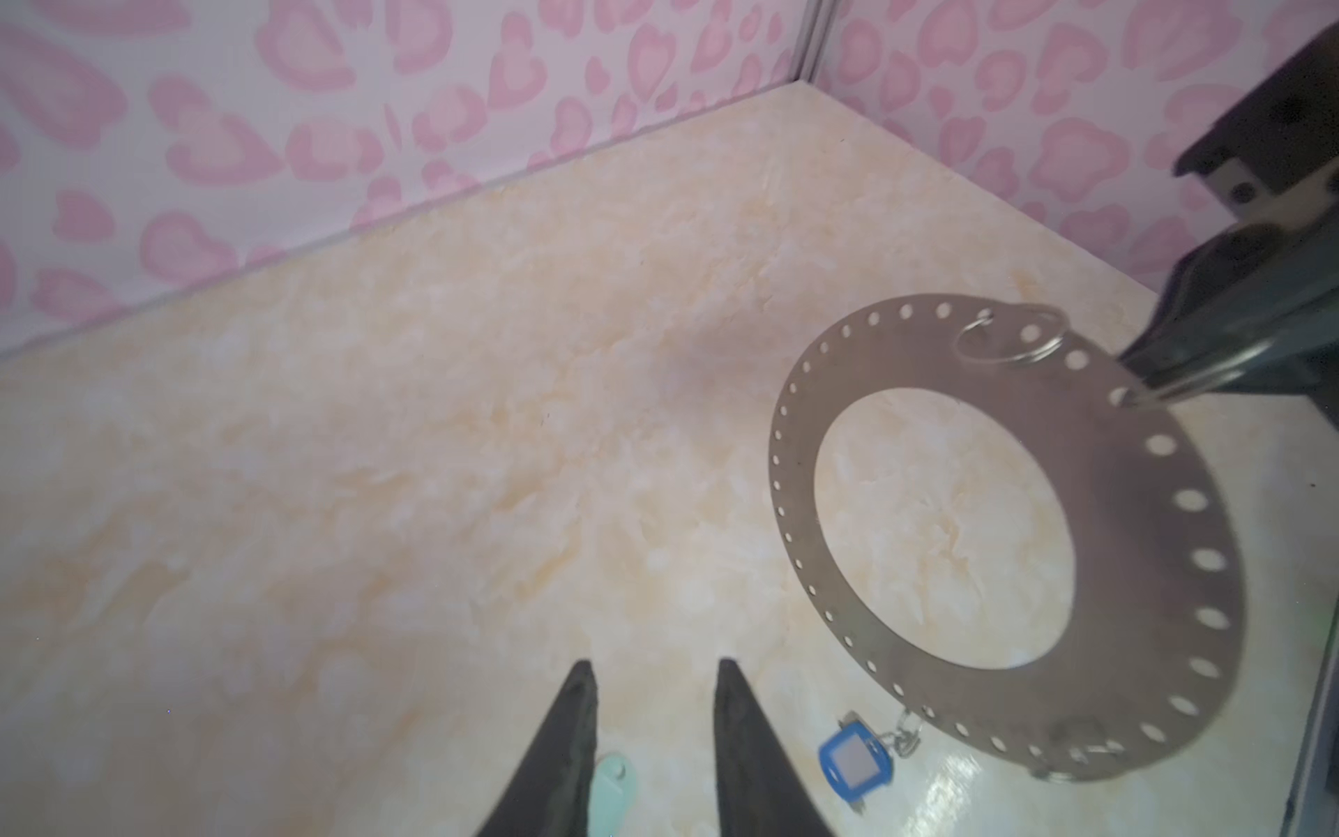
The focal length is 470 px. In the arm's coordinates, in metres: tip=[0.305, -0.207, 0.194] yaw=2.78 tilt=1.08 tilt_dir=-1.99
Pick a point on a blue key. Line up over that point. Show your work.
Blue key: at (856, 760)
Going straight down, the gripper lands at: (619, 736)
Error right in the picture ≈ 0.128 m
Error up in the picture ≈ -0.010 m
Picture right, in the arm's axes = (cos(yaw), sin(yaw)) = (cos(2.78), sin(2.78)) = (-0.935, 0.354)
Picture up, in the arm's axes = (-sin(yaw), cos(yaw)) = (-0.354, -0.935)
Move = error right · picture right + error up · picture up = 0.128 · (-0.935, 0.354) + (-0.010) · (-0.354, -0.935) = (-0.116, 0.055) m
Goal = tip + move = (0.305, -0.207) + (-0.116, 0.055) = (0.189, -0.152) m
Distance to move = √((-0.116)² + 0.055²) = 0.128 m
Already lined up (within 0.02 m)? 0.128 ≥ 0.02, so no
